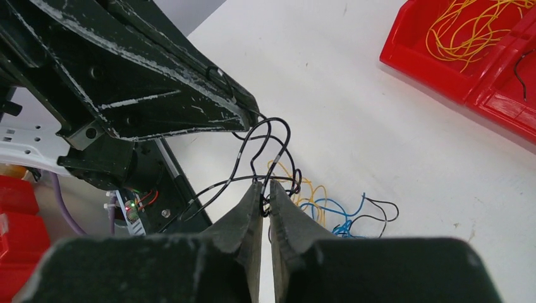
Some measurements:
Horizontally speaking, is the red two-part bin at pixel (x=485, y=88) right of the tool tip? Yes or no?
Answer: Yes
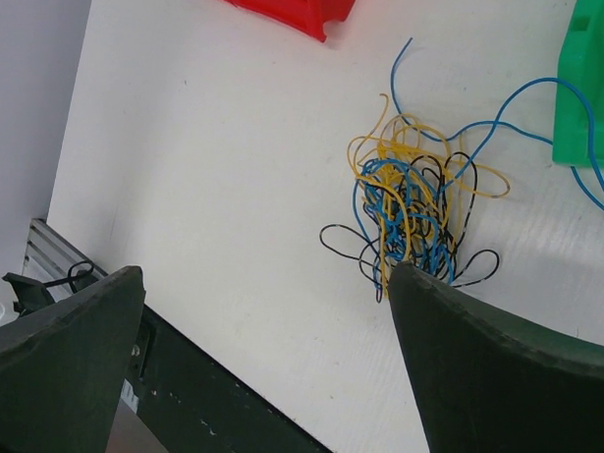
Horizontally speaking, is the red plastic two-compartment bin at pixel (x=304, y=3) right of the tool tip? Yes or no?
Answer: Yes
